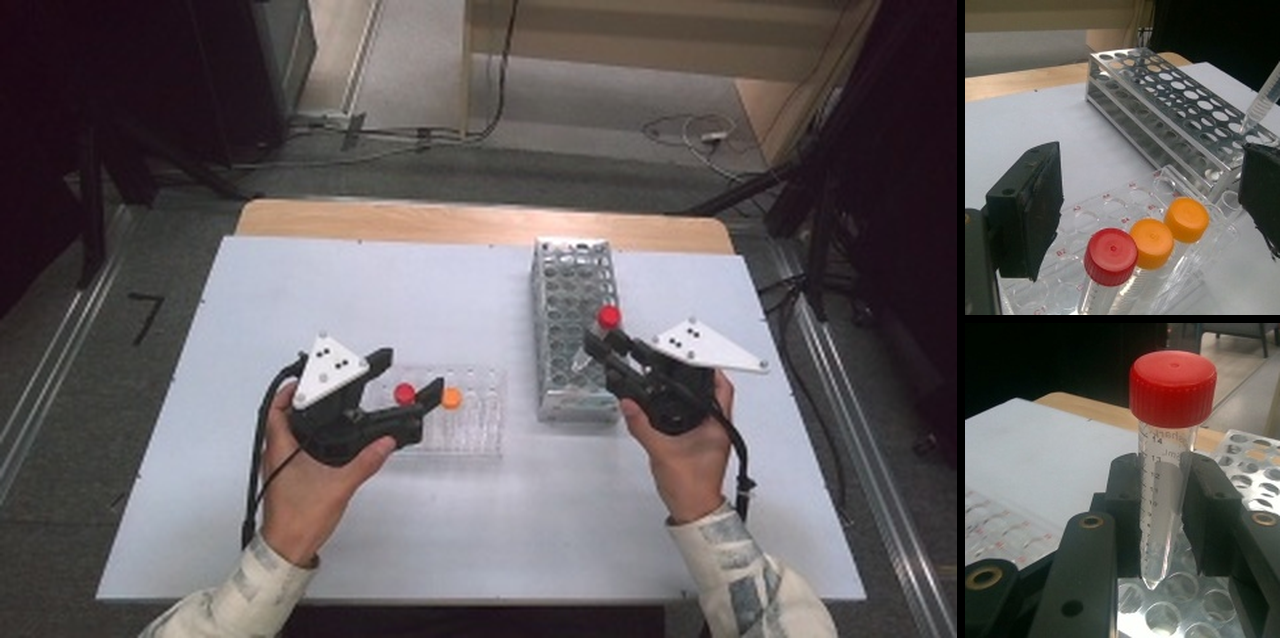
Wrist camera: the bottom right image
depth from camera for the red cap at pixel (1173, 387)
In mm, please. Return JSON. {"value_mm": 55}
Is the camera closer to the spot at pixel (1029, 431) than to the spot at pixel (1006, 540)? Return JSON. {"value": false}
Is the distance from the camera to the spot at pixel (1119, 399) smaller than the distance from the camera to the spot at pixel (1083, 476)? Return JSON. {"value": false}
